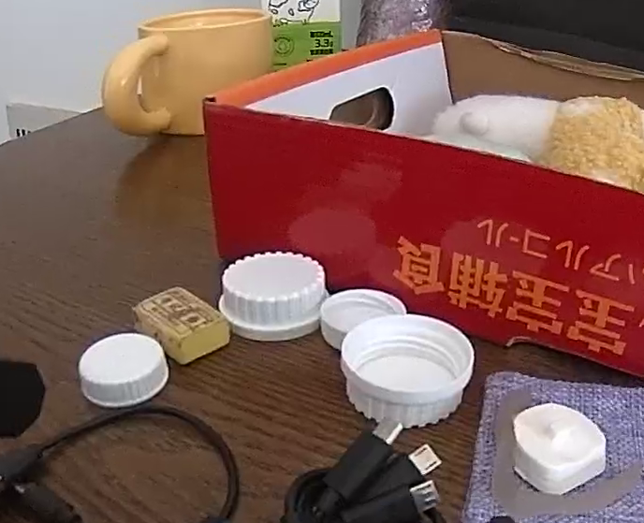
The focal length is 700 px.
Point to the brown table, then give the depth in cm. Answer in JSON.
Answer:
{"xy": [2, 276], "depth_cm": 30.0}

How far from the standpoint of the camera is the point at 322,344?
0.799 feet

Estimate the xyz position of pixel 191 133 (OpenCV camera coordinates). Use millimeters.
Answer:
(-90, -90, 470)

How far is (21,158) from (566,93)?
364 mm

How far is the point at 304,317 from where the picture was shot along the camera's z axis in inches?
9.73

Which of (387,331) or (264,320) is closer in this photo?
(387,331)

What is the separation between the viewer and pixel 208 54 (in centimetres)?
44.3

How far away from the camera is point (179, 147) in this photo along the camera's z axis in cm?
45.2

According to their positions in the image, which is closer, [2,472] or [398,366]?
[2,472]

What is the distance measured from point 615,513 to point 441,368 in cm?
6.8

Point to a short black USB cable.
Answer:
[52,508]

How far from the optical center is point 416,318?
9.00 inches

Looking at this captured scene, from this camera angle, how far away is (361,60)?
35.9cm

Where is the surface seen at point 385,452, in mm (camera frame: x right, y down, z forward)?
(15, 47, 167)

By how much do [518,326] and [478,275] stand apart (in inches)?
0.87

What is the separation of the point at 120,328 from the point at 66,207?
142 millimetres

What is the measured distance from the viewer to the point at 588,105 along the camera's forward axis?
333mm

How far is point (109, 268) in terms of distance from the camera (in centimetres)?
30.1
